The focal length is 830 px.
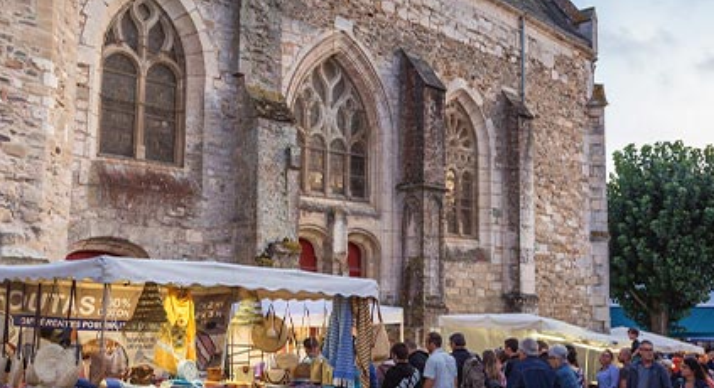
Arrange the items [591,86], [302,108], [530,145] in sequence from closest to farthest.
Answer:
[302,108] → [530,145] → [591,86]

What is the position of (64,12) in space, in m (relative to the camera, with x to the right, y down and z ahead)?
(-3.99, -2.48, 11.66)

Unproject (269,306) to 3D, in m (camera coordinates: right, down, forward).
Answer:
(-1.13, 1.46, 10.77)

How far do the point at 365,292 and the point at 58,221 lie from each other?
4.73m

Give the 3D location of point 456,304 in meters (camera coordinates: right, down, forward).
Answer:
(2.28, 2.52, 18.64)

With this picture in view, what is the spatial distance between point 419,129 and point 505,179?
421 centimetres

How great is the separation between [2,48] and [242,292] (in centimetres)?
432

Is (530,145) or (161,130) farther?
(530,145)

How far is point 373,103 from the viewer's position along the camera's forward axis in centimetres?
1705

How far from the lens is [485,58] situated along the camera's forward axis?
20.2 metres

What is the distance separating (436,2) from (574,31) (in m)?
7.66

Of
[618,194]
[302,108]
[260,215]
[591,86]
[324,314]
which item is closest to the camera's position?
[324,314]

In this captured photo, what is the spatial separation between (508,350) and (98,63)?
7321 millimetres

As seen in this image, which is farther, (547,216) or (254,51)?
(547,216)

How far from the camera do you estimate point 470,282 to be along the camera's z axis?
62.6 feet

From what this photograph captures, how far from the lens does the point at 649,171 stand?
28564 millimetres

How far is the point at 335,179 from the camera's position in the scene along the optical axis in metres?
16.5

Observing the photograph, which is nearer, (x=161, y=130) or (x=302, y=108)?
(x=161, y=130)

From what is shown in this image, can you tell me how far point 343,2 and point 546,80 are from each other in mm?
8137

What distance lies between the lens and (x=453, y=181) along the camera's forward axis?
19.6m

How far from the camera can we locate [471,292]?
750 inches

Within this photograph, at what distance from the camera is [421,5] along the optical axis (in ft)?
60.0

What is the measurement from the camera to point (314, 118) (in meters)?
16.2
